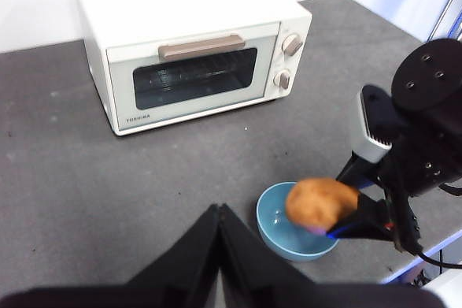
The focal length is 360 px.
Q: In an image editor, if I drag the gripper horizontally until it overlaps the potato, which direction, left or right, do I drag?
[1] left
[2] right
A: 2
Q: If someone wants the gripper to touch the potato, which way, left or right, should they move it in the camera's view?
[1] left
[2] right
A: 2
